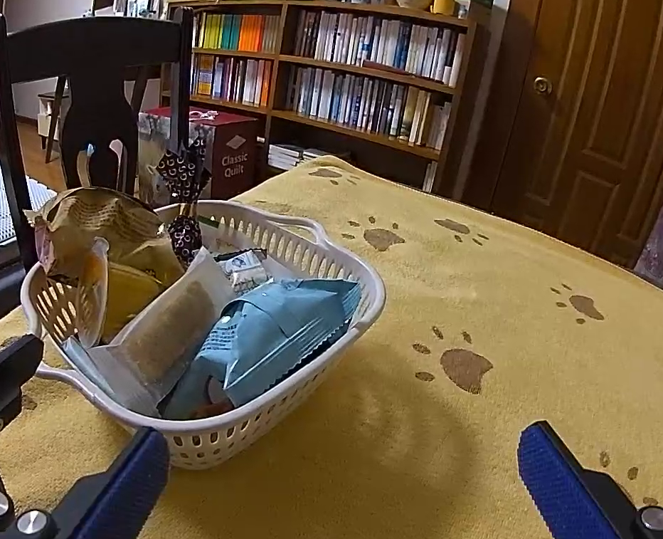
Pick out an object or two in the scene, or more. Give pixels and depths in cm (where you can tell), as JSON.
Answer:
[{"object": "clear-wrapped bar", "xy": [177, 332]}, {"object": "white basket", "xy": [234, 446]}, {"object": "yellow cloth", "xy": [526, 332], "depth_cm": 34.3}, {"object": "blue packet", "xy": [269, 332], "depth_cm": 16.9}, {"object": "dark chair", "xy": [92, 48], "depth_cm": 59.1}]

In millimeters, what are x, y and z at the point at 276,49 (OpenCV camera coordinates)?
(-247, -976, 1757)

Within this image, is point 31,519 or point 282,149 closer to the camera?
point 31,519

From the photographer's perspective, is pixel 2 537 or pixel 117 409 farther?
pixel 117 409

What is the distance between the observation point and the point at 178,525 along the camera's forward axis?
0.552 ft

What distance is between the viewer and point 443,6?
1339 millimetres

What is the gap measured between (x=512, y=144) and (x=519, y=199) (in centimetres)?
23.2

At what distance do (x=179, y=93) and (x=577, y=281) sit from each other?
2.467ft

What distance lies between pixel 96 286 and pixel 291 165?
1.820m

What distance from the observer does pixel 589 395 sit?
28.6cm

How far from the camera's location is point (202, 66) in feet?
6.796

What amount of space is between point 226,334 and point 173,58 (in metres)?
0.758

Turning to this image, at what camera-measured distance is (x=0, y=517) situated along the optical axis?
70 mm

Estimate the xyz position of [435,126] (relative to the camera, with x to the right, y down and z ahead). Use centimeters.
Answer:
(38.6, -54.6, 156.6)

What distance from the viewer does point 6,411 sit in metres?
0.102

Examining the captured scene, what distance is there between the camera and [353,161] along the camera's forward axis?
76.55 inches

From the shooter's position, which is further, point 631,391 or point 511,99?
point 511,99

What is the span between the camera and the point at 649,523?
0.188 feet
